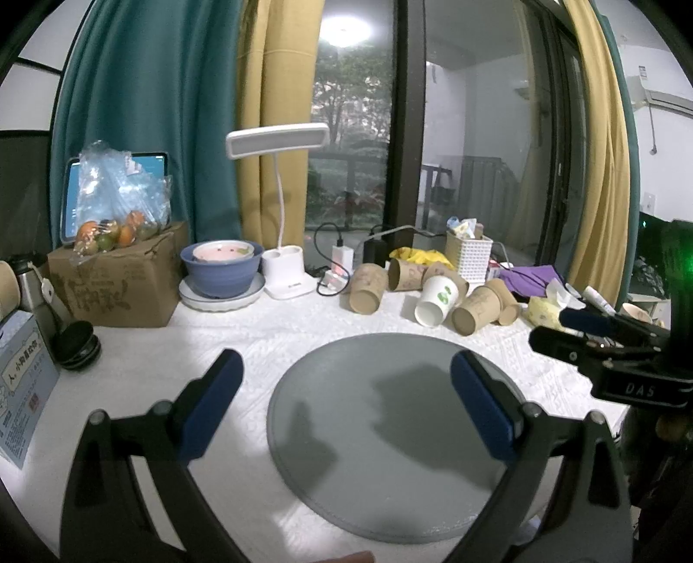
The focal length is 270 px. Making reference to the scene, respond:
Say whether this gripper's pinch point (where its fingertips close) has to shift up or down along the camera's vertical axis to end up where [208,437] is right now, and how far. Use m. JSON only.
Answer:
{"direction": "down", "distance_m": 0.021}

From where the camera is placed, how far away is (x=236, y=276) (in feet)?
1.420

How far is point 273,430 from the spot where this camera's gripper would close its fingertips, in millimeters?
165

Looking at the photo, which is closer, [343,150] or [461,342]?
[461,342]

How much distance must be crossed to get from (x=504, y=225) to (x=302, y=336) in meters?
0.943

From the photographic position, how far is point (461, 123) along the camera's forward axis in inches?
26.80

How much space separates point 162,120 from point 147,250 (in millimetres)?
320

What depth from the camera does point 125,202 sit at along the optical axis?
0.347 metres

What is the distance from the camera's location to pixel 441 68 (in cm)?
57.9

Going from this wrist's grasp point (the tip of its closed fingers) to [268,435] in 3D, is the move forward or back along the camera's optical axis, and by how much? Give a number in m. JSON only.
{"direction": "forward", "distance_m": 0.090}

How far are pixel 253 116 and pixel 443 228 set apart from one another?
25.85 inches

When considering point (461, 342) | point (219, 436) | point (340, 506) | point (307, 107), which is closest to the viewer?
point (340, 506)

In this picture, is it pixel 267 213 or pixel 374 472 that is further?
pixel 267 213

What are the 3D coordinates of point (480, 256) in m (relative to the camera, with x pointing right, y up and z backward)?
(0.339, 0.060, -0.603)

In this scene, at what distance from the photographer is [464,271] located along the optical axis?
615 mm

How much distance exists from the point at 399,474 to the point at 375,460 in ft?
0.089

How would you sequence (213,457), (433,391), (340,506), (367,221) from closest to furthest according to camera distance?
(340,506)
(213,457)
(433,391)
(367,221)

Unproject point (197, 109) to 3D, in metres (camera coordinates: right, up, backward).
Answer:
(-0.299, 0.346, -0.394)

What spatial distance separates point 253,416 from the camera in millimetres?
241

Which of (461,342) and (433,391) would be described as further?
(461,342)

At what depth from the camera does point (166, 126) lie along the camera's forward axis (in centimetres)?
39.5

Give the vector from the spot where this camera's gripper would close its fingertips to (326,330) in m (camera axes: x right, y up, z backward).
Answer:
(-0.029, -0.045, -0.285)

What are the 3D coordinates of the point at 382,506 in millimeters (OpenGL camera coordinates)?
(31, -185, -157)

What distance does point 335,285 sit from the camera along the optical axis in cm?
56.1

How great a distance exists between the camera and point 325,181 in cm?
66.2

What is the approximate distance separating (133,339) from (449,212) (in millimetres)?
890

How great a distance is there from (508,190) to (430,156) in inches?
16.82
